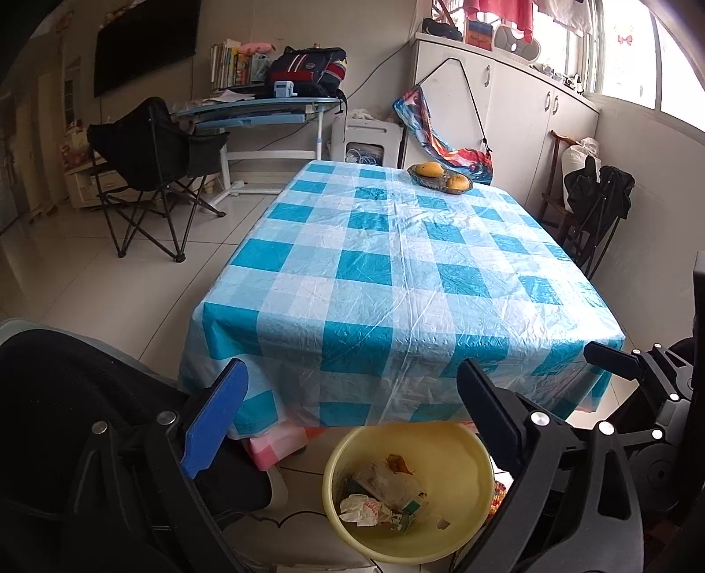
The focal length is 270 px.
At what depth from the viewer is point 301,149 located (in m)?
1.45

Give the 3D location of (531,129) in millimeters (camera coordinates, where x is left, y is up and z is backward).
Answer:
(-993, 862, -1064)

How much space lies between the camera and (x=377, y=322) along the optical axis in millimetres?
218

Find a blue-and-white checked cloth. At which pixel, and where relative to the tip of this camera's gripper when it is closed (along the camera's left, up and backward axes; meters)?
(397, 273), offset (-0.048, 0.047, -0.145)

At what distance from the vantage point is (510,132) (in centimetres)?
110.6

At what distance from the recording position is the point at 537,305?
9.88 inches

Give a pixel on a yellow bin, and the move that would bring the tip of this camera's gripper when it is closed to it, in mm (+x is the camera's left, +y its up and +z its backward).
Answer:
(458, 481), offset (-170, -271, -190)

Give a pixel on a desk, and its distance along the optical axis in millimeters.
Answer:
(265, 110), 1021 millimeters

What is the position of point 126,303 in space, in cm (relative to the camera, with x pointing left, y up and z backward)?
(83.7, -6.2, -75.7)

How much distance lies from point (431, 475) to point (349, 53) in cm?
181.3

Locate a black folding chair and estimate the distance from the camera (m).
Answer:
(150, 172), 0.732 m

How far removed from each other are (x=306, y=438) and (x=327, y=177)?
0.46 metres

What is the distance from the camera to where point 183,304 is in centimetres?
79.1

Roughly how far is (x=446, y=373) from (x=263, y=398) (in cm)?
19.1

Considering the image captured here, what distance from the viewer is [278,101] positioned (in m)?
0.91

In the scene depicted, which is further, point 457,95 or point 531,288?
point 457,95

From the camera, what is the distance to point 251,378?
0.814ft

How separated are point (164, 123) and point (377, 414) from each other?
1036mm

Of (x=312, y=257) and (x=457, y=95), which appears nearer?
(x=312, y=257)

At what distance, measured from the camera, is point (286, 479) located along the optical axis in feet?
1.43

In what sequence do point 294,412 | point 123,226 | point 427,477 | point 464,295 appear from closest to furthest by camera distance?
point 464,295 < point 294,412 < point 427,477 < point 123,226
